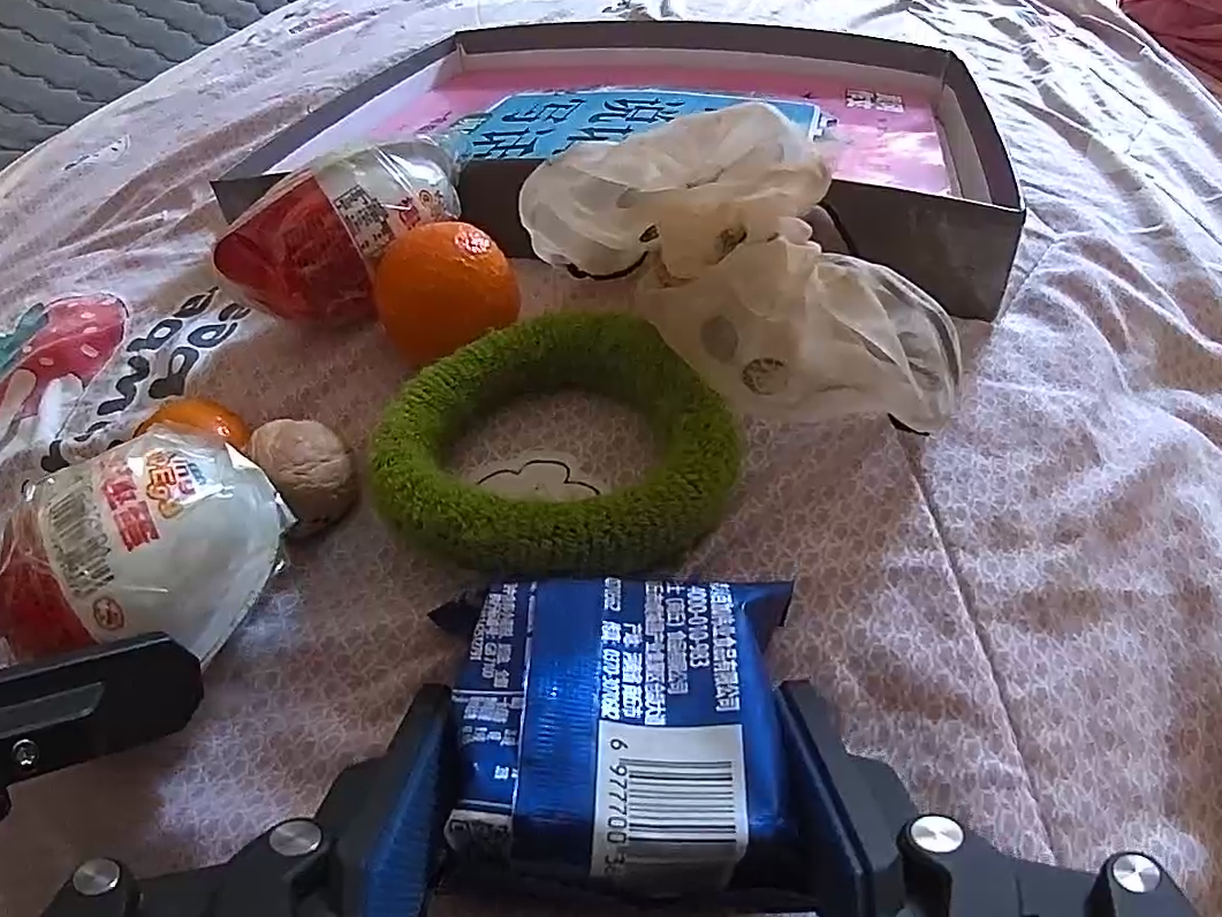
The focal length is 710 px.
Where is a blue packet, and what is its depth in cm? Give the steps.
Location: (622, 758)
Endpoints: (457, 732), (780, 741)
Apparent size = √((780 - 457)² + (741 - 732)²) = 323 px
Actual size ≈ 4.8 cm
Depth = focal length · actual size / apparent size = 710 · 4.8 / 323 = 10.6 cm
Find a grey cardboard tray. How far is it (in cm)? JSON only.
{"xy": [955, 243], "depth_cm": 17.5}
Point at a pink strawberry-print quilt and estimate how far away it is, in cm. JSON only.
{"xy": [1198, 592], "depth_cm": 12.0}
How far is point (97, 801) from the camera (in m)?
0.12
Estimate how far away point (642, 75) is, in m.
0.34
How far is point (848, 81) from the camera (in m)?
0.32
